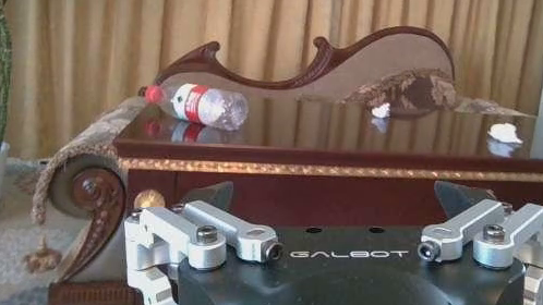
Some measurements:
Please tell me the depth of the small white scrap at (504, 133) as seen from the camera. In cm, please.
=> Its depth is about 85.5 cm.
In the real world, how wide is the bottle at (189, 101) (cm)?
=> Something like 6.3 cm.
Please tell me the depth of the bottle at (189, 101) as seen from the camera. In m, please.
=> Maybe 0.725 m.
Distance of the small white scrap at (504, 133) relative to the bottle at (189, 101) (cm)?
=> They're about 60.9 cm apart.
